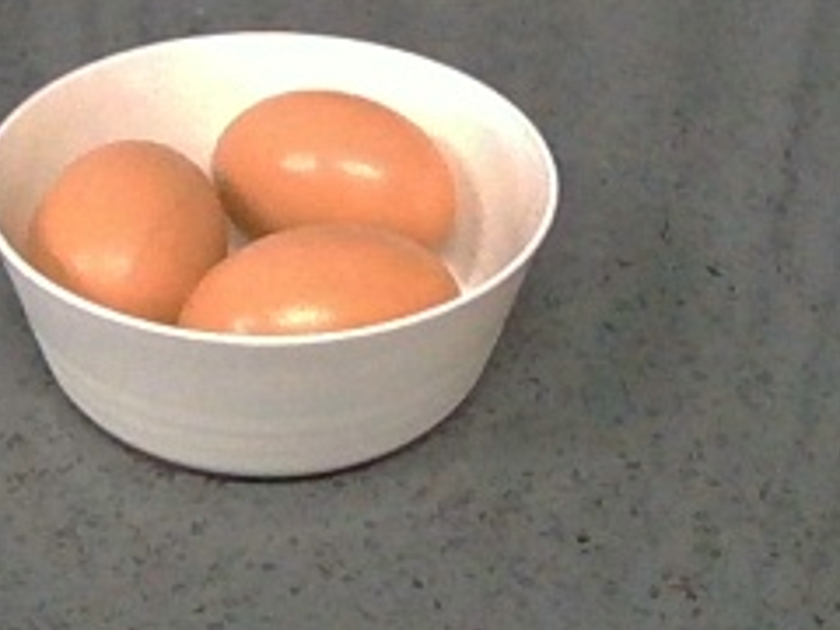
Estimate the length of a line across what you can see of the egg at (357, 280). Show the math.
Physical span ~ 4.7 cm
Edges: (204, 280), (453, 280)
Span in pixels = 453 - 204 = 249 px
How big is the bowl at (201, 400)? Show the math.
Physical span ~ 10.7 cm
Edges: (1, 253), (533, 253)
Span in pixels = 533 - 1 = 532 px
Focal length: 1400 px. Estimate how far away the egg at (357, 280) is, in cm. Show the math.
Distance from the camera = focal length * physical span / span in pixels = 1400 * 4.7 / 249 = 26.4 cm
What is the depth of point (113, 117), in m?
0.317
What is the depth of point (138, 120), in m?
0.322
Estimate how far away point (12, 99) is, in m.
0.406
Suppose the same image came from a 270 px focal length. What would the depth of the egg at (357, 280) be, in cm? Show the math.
Distance from the camera = focal length * physical span / span in pixels = 270 * 4.7 / 249 = 5.1 cm
